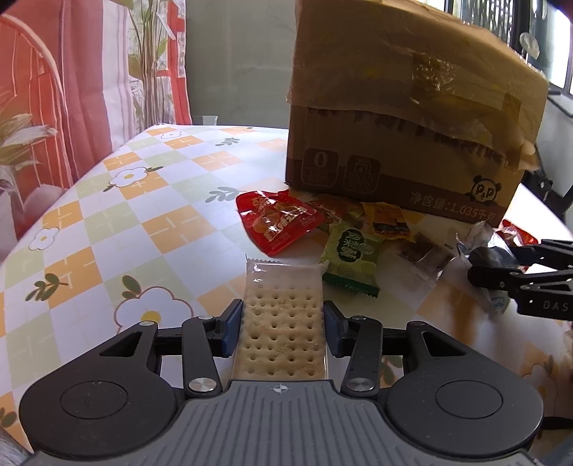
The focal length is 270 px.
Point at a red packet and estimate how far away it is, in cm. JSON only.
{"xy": [279, 222], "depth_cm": 22.9}
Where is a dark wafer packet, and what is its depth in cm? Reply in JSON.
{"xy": [426, 258], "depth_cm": 22.4}
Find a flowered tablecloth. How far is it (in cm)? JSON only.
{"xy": [143, 215], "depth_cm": 24.7}
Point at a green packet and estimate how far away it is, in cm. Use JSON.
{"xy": [351, 255], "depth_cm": 19.6}
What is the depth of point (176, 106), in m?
0.646
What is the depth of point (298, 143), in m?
0.261
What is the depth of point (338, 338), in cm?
10.0
